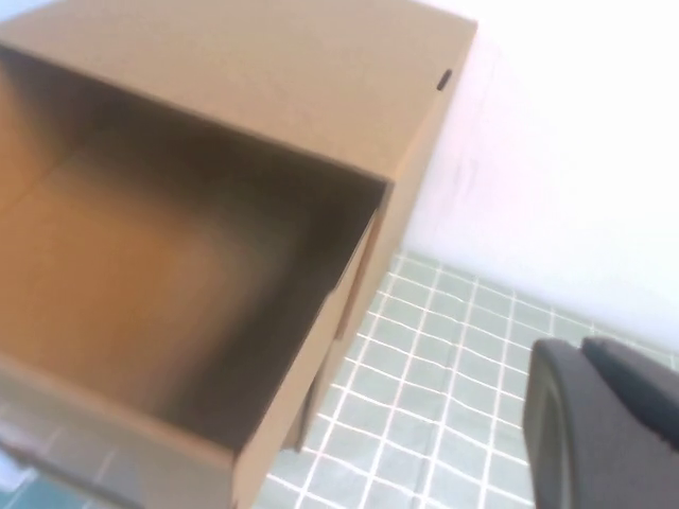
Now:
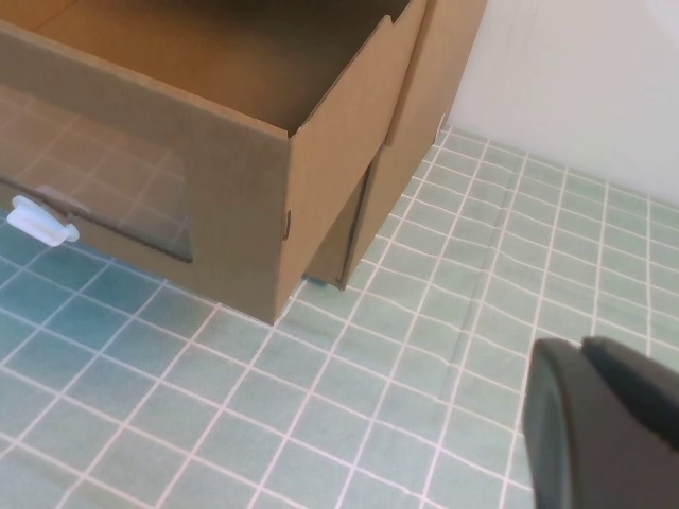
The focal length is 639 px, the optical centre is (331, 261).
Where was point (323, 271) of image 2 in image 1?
hidden
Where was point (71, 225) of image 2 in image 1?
[30, 469]
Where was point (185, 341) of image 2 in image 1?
out of view
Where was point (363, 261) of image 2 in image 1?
[319, 416]
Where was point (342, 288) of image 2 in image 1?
[298, 451]
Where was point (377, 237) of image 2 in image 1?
[333, 386]
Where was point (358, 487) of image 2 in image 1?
out of view
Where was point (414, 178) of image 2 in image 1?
[369, 313]
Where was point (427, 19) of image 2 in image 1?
[370, 249]
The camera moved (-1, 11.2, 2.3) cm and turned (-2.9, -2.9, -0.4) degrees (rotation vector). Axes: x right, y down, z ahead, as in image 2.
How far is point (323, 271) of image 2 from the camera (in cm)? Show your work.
In image 1: hidden, so can't triangulate
Estimated depth ≈ 52.7 cm
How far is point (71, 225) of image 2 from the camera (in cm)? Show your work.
In image 1: (30, 469)
Lens distortion: small
Corrected for the turn = (30, 469) rotated by (2.9, 2.9, 0.4) degrees = (71, 428)
Disparity in y = 428 − 225 = 203 px
Pixels from centre = 428 − 261 = 167 px
Depth = (focal length × move down − pixels from centre × move ahead) / disparity = (639 × 11.2 − 167 × 2.3) / 203 = (7156.8 − 384.1) / 203 = 6772.7 / 203 = 33.4 cm
